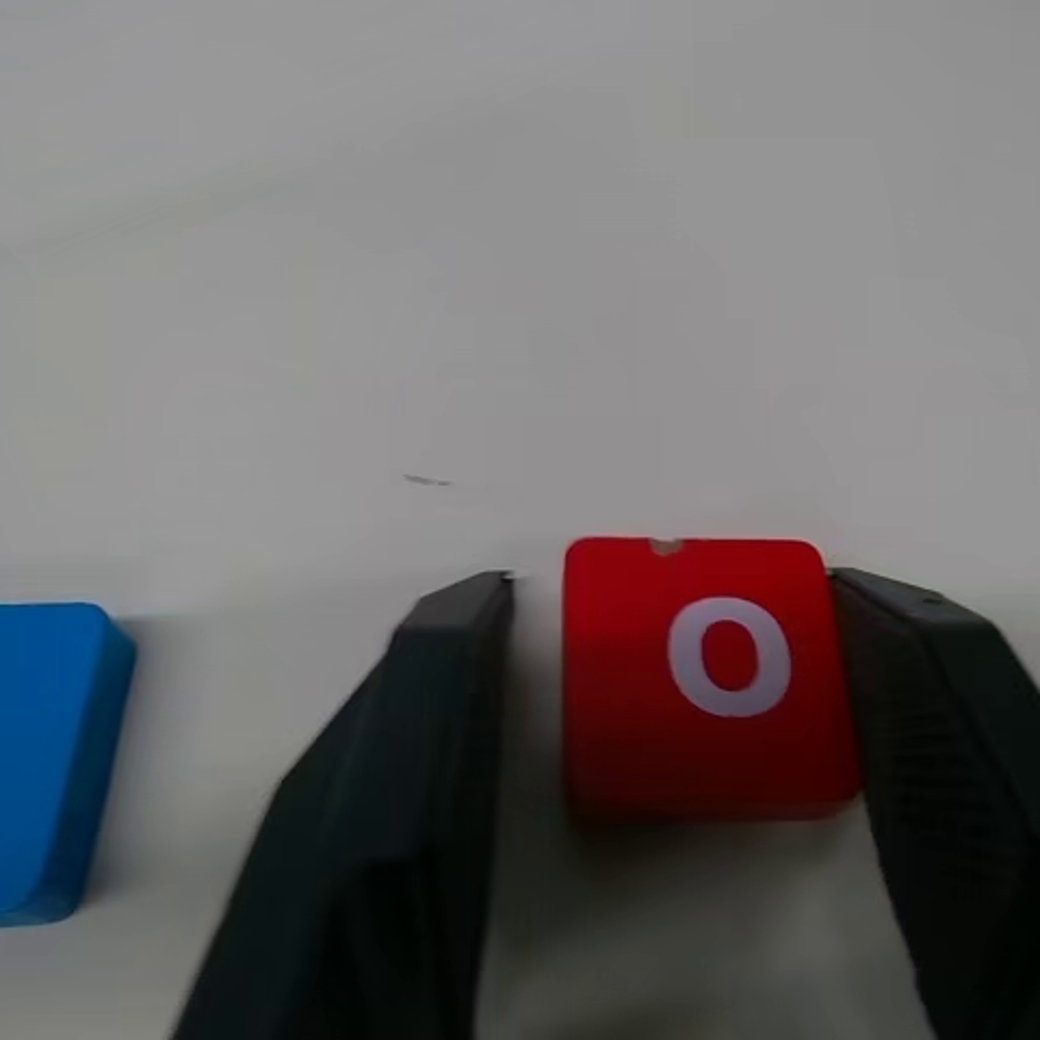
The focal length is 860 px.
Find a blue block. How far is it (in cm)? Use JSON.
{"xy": [14, 692], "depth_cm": 8.8}
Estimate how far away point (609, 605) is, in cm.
9.6
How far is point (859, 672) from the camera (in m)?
0.091
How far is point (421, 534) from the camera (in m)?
0.110
